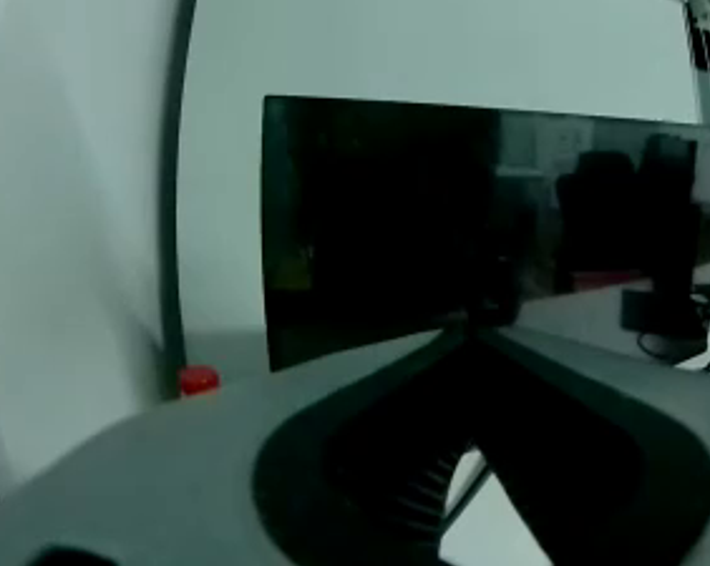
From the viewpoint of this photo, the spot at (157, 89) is 631 millimetres away.
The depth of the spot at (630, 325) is 424 millimetres.
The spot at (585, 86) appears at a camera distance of 652 millimetres.
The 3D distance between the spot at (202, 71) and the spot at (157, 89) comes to 107 millimetres.
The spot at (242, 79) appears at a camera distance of 603 millimetres.
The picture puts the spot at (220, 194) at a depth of 650 millimetres.
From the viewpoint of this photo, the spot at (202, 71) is 594 millimetres away.
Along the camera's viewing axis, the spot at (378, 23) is 592 millimetres out.
